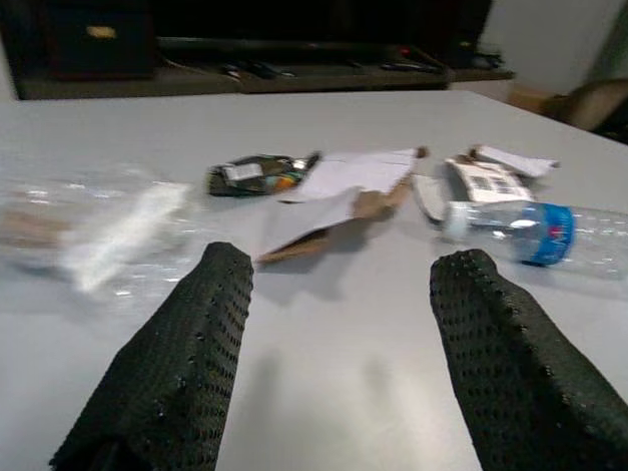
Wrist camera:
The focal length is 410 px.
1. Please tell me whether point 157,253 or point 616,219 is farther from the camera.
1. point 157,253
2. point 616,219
2
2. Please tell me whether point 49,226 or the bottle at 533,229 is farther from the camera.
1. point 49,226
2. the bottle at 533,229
2
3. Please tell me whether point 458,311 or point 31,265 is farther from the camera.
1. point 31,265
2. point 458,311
1
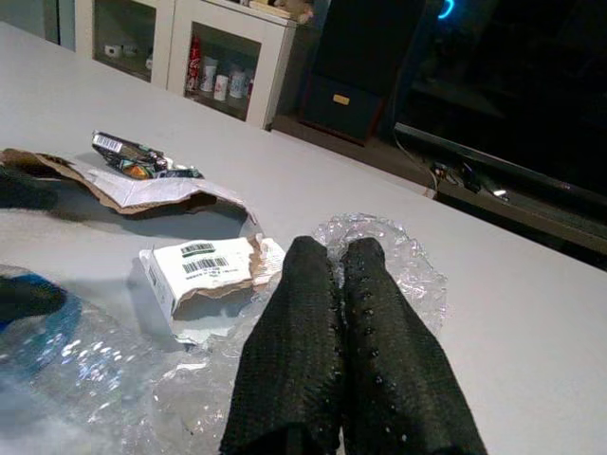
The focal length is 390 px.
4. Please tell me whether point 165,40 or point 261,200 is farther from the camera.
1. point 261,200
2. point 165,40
2
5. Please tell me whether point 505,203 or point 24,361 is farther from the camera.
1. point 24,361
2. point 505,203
2
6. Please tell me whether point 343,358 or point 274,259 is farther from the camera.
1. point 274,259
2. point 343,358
1
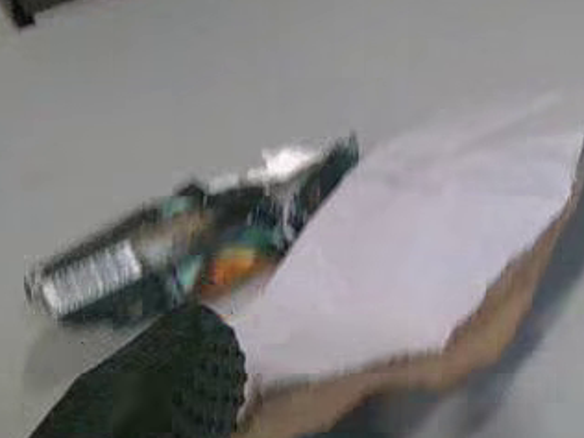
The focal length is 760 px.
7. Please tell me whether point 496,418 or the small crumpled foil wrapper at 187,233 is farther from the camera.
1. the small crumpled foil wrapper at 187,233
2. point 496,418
1
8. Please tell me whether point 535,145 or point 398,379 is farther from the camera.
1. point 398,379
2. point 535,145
2
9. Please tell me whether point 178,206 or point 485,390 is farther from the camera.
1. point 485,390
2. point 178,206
2
